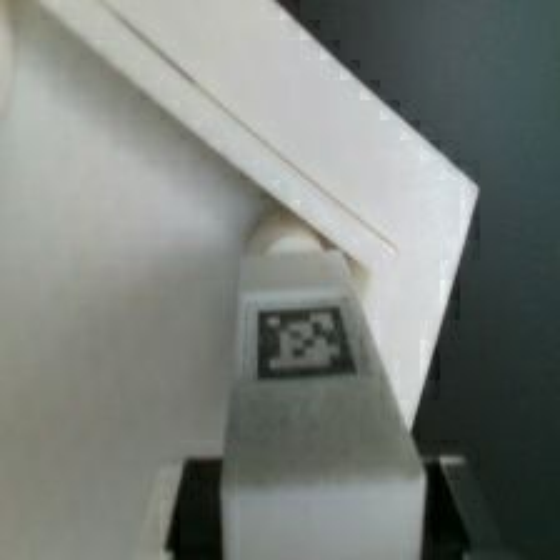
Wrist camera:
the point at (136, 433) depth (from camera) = 5.9 in
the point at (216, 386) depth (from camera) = 5.9 in
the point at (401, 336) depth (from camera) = 5.0 in
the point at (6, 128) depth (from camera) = 5.2 in
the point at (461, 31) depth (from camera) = 5.7 in
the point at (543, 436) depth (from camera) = 6.8 in
